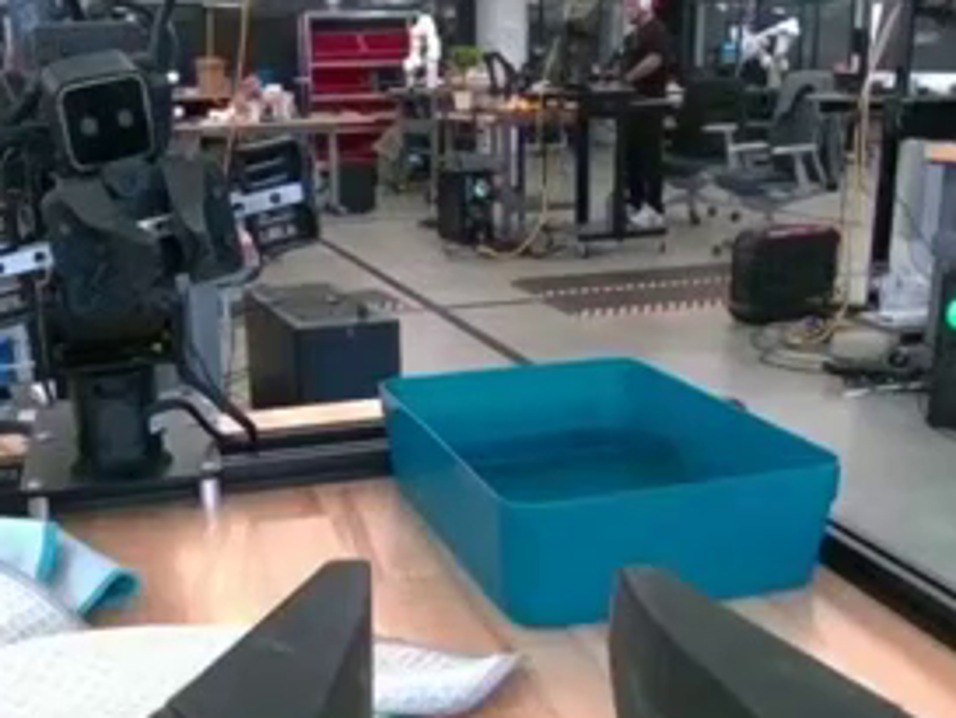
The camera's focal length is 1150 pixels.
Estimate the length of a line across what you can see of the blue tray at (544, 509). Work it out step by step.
Physical size ≈ 23.0 cm
Edge pixels: (418, 507), (836, 468)
Apparent size = √((836 − 418)² + (507 − 468)²) = 420 px
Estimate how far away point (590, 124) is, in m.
5.44
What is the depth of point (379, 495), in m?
0.74
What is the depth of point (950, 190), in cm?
388.8
